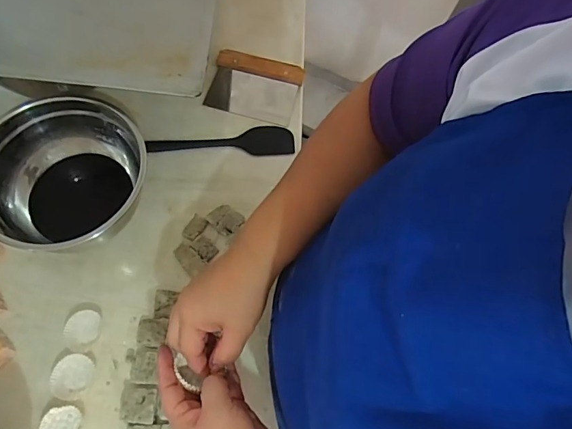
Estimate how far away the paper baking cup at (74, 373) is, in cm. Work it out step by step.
Edge pixels: (72, 352), (72, 399)
Actual size: about 5.8 cm
Size in the image = 399 - 352 = 47 px
Focal length: about 430 px
Depth = focal length * actual size / size in the image = 430 * 5.8 / 47 = 53.1 cm
